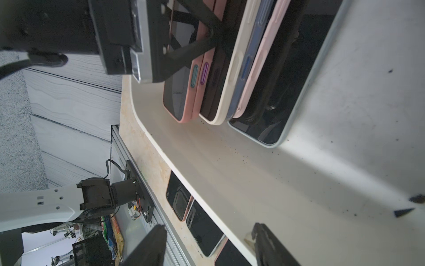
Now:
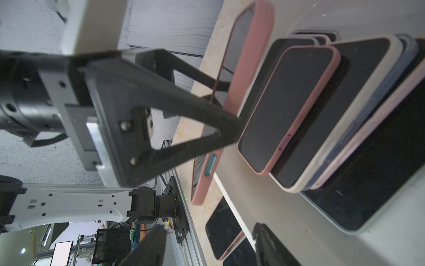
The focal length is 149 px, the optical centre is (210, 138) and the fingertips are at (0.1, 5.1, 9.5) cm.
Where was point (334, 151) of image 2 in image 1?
[245, 66]
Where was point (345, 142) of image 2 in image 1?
[254, 54]
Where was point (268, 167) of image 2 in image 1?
[188, 109]
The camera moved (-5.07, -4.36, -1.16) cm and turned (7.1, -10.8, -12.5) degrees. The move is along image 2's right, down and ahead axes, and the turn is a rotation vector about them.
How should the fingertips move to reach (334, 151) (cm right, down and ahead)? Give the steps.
Same point in image 1: (245, 66)
Lens distortion: small, but non-square pixels can throw off triangulation
Depth by eye: about 14.0 cm
Right of the camera = (x - centre x) * depth / focal length = (334 - 210) * 14.0 / 149 = 11.7 cm
Down from the camera = (y - centre y) * depth / focal length = (151 - 138) * 14.0 / 149 = 1.2 cm
Offset = (right, down, depth) - fingertips = (11.7, 1.2, 14.0) - (0.1, 5.1, 9.5) = (11.6, -3.9, 4.5) cm
Would the fingertips close on that exact spot? no
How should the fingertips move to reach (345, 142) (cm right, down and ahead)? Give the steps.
Same point in image 1: (254, 54)
Lens distortion: small, but non-square pixels can throw off triangulation
Depth by eye: about 13.6 cm
Right of the camera = (x - centre x) * depth / focal length = (345 - 210) * 13.6 / 149 = 12.3 cm
Down from the camera = (y - centre y) * depth / focal length = (142 - 138) * 13.6 / 149 = 0.4 cm
Offset = (right, down, depth) - fingertips = (12.3, 0.4, 13.6) - (0.1, 5.1, 9.5) = (12.2, -4.7, 4.1) cm
Would the fingertips close on that exact spot? no
